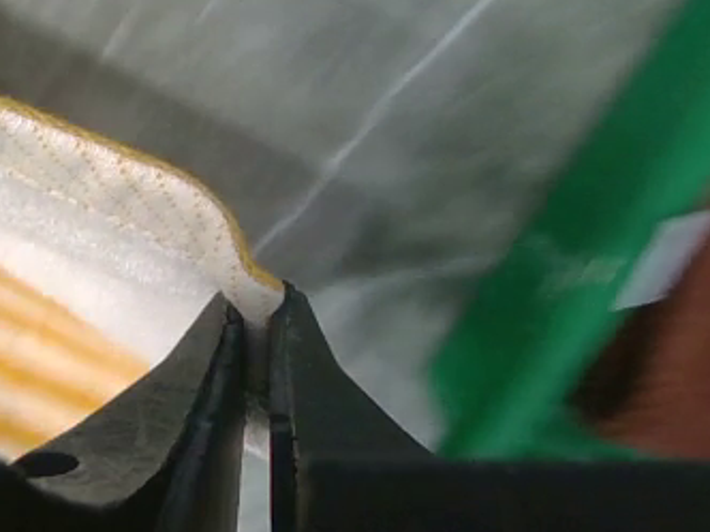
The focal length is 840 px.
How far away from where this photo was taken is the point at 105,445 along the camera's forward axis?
80 mm

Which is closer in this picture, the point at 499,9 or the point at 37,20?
the point at 37,20

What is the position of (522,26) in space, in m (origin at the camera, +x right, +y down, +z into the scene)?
(0.043, -0.062, 0.218)

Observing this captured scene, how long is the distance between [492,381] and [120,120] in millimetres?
109

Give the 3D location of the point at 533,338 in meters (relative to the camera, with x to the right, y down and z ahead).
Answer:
(0.038, 0.015, 0.187)

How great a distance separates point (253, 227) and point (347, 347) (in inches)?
1.77

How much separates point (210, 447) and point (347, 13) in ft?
0.49

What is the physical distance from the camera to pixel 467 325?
236 millimetres

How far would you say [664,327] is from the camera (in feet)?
0.61

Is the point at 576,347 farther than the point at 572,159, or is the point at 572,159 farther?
the point at 572,159

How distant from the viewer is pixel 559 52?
223mm

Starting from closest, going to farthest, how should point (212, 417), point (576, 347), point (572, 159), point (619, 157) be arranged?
point (212, 417) < point (576, 347) < point (619, 157) < point (572, 159)

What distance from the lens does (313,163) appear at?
219 mm

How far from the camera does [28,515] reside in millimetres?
38

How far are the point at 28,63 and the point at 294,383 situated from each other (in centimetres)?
13.4

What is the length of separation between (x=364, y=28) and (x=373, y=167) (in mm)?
36

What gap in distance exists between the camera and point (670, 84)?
201mm

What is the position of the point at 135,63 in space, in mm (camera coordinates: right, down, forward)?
(-54, -50, 200)

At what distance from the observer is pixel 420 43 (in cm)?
21.4

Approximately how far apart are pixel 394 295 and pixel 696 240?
83 millimetres

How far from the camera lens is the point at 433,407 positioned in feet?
0.83

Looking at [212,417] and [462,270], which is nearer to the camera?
[212,417]

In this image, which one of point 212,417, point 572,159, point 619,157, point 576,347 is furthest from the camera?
point 572,159
